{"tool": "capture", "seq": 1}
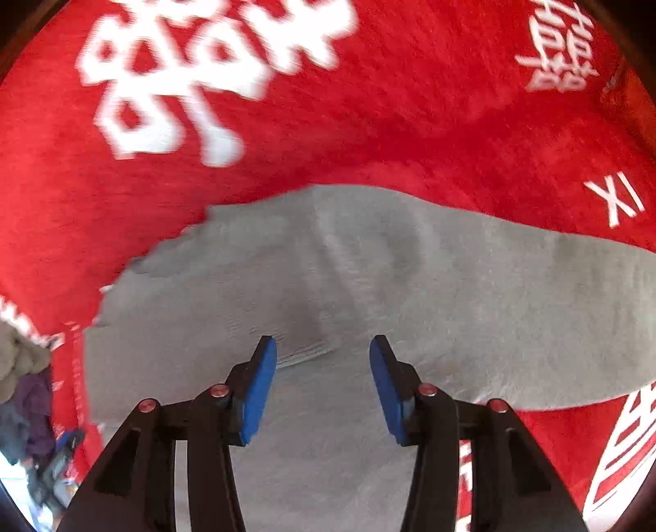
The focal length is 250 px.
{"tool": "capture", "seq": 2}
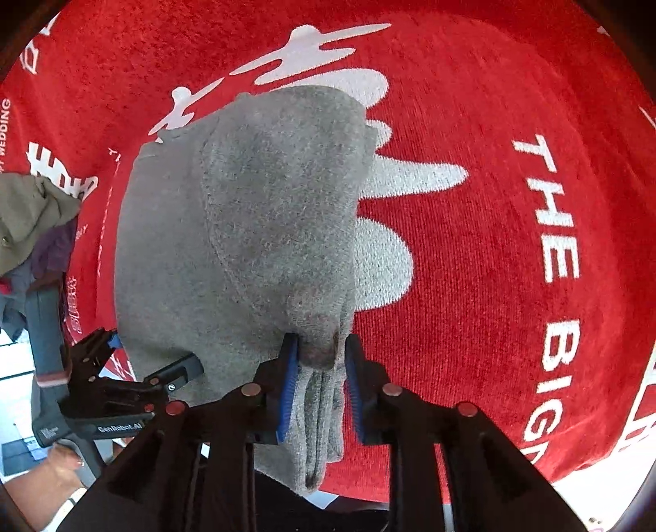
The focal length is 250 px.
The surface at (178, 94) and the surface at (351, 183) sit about 342 mm from each other.
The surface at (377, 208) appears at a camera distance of 142 mm.
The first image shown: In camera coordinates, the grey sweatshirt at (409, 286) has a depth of 149 mm.
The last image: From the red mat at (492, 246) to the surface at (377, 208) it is 72 mm.
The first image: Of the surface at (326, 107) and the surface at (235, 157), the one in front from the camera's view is the surface at (326, 107).
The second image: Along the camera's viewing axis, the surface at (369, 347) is 141 mm out.
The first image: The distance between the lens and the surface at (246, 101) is 124 mm.
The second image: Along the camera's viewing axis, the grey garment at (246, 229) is 128 mm out.
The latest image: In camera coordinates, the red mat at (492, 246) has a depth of 117 mm.
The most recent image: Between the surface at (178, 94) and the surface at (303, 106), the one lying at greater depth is the surface at (178, 94).
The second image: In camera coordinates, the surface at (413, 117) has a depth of 135 mm.
